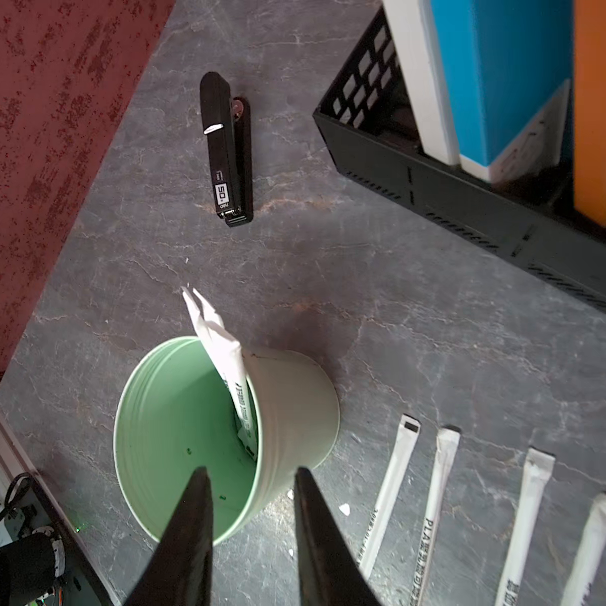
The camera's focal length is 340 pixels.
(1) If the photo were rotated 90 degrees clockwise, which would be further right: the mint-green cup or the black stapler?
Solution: The black stapler.
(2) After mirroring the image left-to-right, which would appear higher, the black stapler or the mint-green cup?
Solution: The black stapler.
